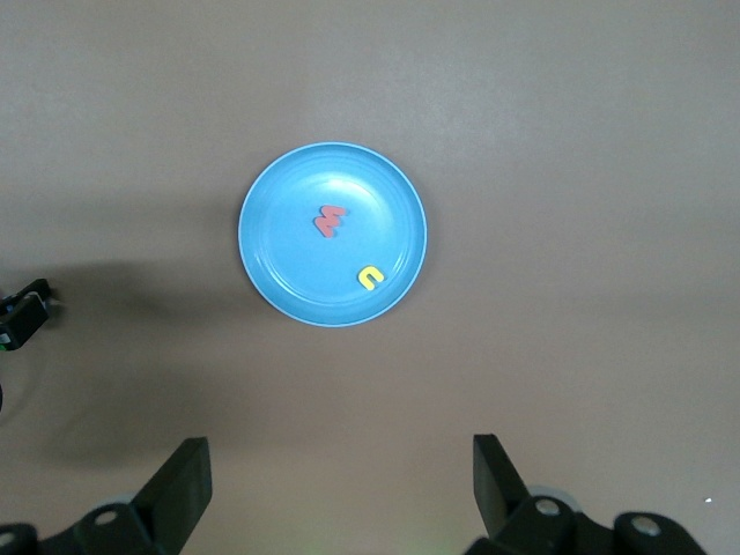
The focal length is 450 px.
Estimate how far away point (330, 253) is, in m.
0.494
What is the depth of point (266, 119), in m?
0.459
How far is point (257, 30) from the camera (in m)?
0.437
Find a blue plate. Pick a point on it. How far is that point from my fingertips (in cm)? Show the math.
Where the fingertips would meet: pixel (343, 442), depth ≈ 16.4 cm
Blue plate: pixel (333, 234), depth ≈ 48.9 cm
Forward = object depth − fingertip depth = 48.9 − 16.4 = 32.5 cm
Right of the fingertips ≈ -3.2 cm
Down from the fingertips ≈ -10.9 cm
Total distance = √(forward² + right² + down²) = √(32.5² + (-3.2)² + (-10.9)²) = 34.4 cm
